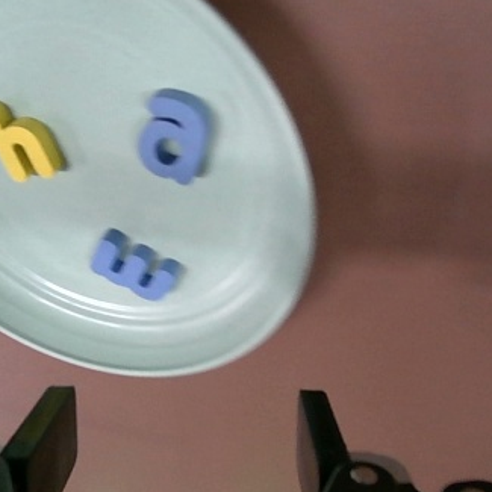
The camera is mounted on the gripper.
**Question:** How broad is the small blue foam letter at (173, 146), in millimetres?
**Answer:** 23mm

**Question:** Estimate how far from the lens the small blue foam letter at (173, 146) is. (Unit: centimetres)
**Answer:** 22cm

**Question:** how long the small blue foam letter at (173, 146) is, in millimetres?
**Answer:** 33mm

